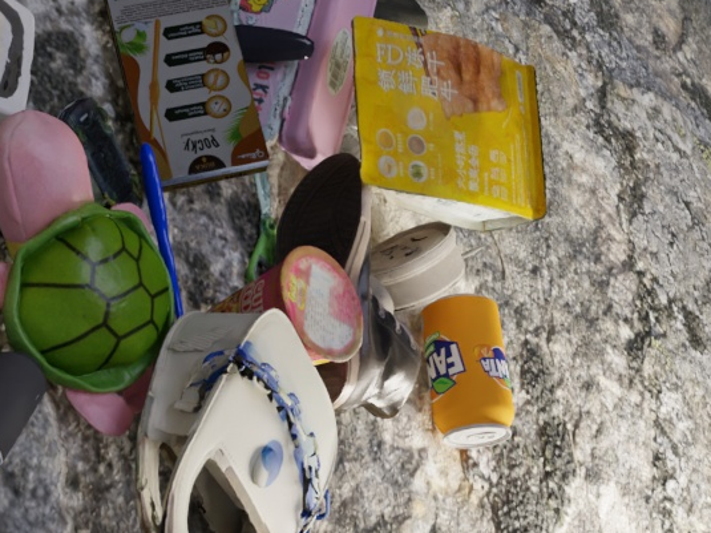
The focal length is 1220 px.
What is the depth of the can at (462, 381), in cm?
121.9
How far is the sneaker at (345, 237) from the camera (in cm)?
109.3
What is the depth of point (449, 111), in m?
1.094
